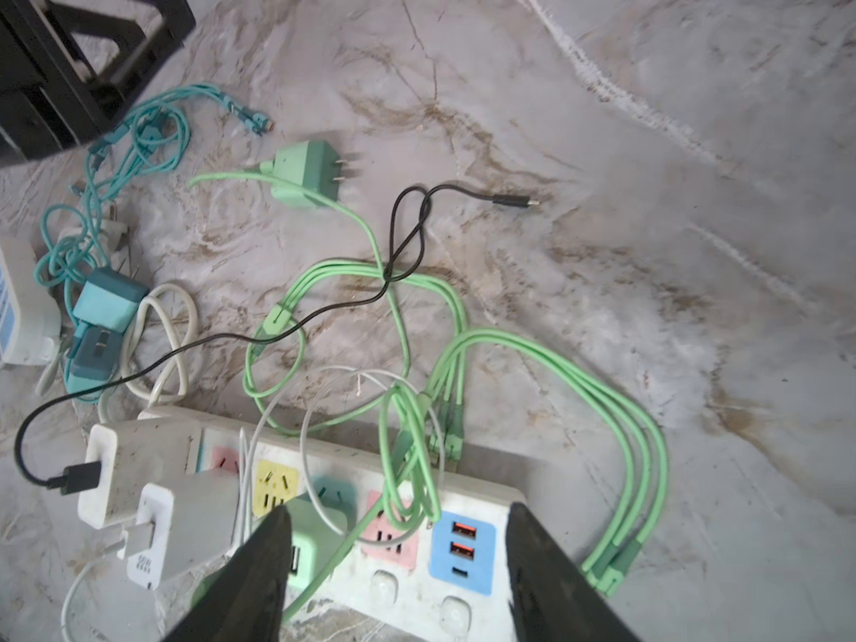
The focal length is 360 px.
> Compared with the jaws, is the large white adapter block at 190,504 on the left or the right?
left
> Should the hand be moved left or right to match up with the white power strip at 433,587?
right
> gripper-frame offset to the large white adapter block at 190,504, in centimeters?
left by 12.5 cm, down by 10.0 cm and forward by 8.2 cm
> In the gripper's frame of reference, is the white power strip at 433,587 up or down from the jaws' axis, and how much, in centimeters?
down by 12.3 cm
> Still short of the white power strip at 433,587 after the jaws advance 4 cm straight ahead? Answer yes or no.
yes
